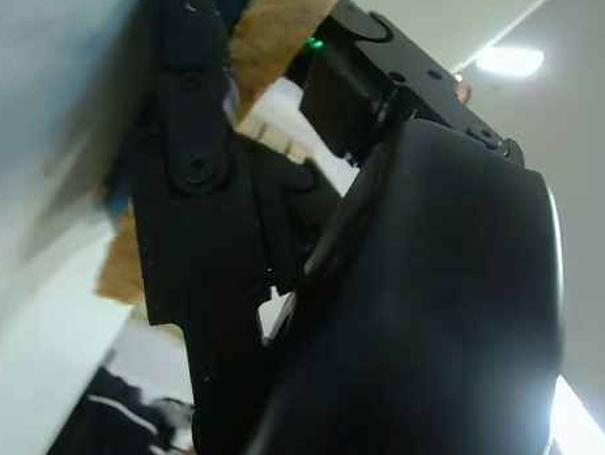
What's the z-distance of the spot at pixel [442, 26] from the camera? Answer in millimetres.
309mm
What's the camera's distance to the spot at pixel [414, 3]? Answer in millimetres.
299mm
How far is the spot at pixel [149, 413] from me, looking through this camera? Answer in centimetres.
137.5cm
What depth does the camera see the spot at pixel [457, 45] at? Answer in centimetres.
32.0cm
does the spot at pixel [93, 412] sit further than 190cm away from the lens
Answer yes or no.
No
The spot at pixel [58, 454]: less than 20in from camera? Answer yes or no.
No
